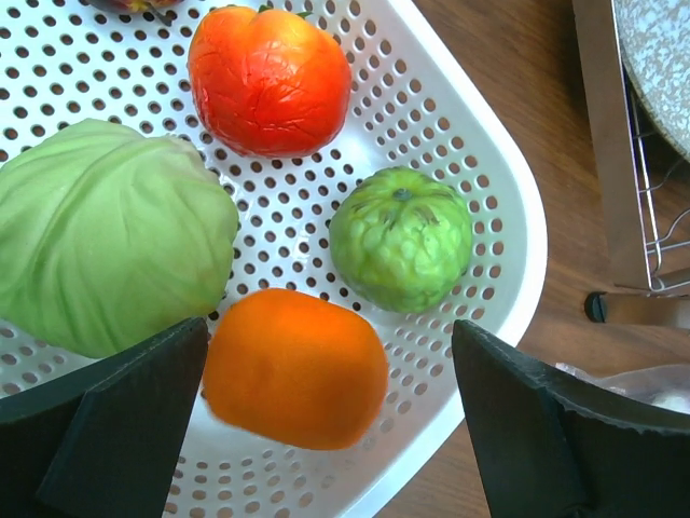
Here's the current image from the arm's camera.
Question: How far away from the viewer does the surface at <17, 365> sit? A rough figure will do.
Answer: The estimated depth of the surface at <17, 365> from the camera is 200 mm.

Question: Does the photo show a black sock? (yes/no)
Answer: no

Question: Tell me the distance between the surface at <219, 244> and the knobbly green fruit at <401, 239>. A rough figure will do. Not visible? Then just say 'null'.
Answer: The estimated distance from the knobbly green fruit at <401, 239> to the surface at <219, 244> is 78 mm.

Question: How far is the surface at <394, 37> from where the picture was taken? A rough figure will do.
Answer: The depth at the surface at <394, 37> is 193 mm.

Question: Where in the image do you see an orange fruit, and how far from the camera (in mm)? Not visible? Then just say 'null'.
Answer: <297, 368>, 160 mm

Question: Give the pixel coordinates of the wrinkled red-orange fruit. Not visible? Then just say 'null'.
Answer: <271, 81>

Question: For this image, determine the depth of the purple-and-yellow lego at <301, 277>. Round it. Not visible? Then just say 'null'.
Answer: null

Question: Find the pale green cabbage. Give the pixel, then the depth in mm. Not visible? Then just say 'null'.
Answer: <109, 231>, 144 mm

